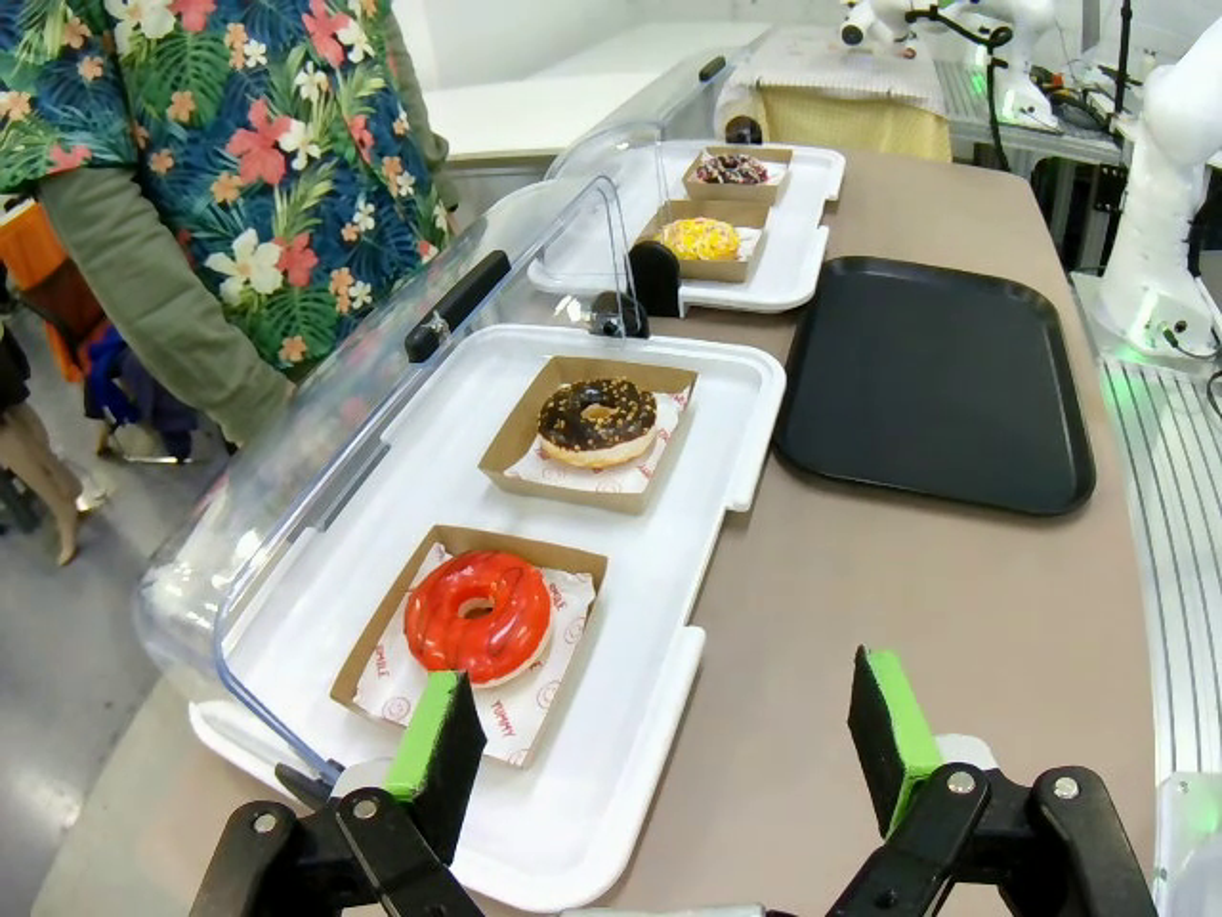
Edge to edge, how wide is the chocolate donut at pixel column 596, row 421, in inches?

3.6 inches

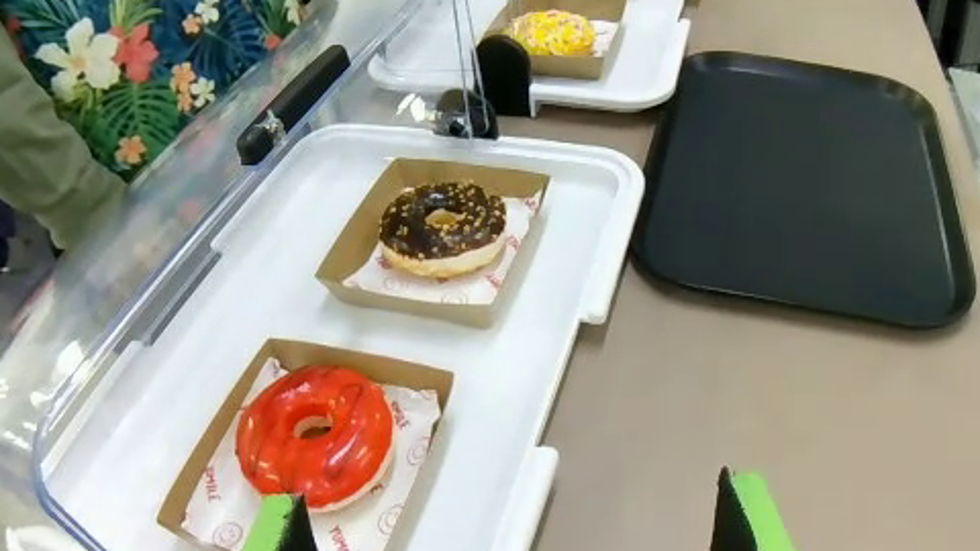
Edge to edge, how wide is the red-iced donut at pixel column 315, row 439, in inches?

3.6 inches

